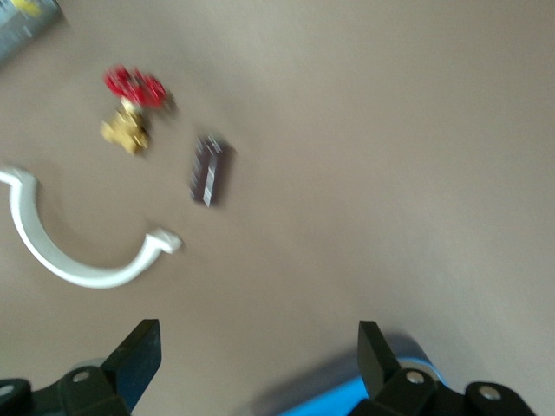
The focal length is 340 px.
The distance from the camera to the point at (373, 298) is 14.4 inches.
Seen from the camera, of the point at (513, 176) and the point at (162, 396) the further one is the point at (162, 396).
From the lens, the point at (303, 282) is about 14.5 inches away.
The distance between the lens and the point at (219, 69) is 12.6 inches.
The direct distance between the point at (219, 69) and the point at (513, 176) works out to 11.8 inches.
Between the point at (373, 298) and the point at (162, 396), the distance is 11.7 inches.
The Euclidean distance from the point at (370, 350) to the point at (239, 134) measures 10.1 inches.
The point at (239, 134) is at a depth of 13.2 inches.
